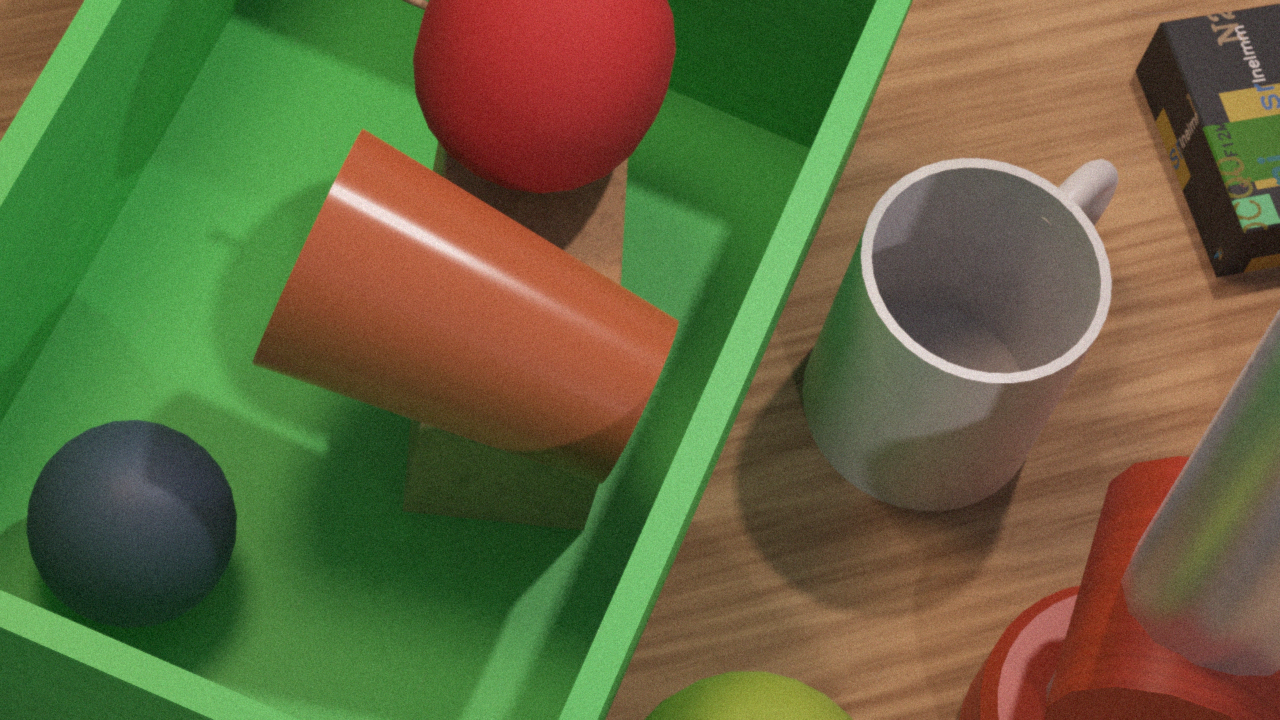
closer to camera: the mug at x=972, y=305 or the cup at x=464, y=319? The cup.
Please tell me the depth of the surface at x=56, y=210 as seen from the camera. 0.901 metres.
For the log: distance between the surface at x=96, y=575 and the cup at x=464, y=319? 0.124 metres.
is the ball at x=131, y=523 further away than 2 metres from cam No.
